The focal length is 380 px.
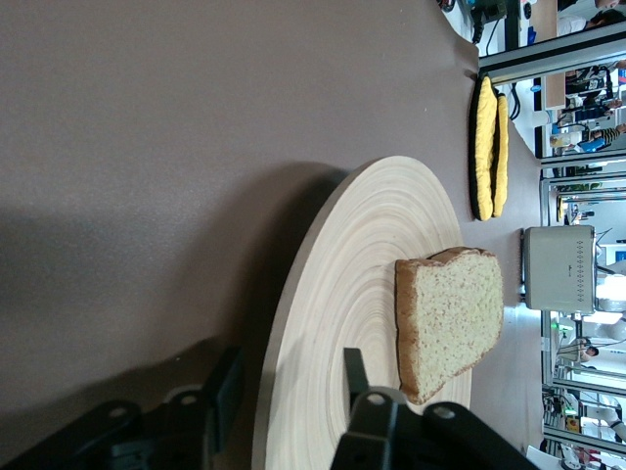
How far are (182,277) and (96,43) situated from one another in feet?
0.31

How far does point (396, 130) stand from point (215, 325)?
26.3 centimetres

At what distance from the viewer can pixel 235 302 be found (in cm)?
18.9

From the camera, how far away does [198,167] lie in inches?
6.81

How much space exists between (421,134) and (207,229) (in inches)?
12.28

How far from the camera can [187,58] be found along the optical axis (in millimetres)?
168

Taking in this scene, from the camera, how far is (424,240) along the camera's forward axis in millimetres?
322

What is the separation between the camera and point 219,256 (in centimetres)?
18.2

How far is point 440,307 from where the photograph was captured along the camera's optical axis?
315mm

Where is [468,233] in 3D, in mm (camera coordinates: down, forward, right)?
(-9, 582, 234)

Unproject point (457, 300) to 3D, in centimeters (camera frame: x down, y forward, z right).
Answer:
(5.3, 33.1, 12.3)

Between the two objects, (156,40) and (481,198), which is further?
(481,198)

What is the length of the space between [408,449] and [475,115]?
592 millimetres

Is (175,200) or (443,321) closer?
(175,200)

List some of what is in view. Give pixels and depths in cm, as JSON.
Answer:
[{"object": "plate", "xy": [362, 264], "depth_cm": 25.3}]

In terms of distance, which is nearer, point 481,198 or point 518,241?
point 481,198

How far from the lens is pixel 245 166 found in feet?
0.65

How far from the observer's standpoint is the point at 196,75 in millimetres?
172
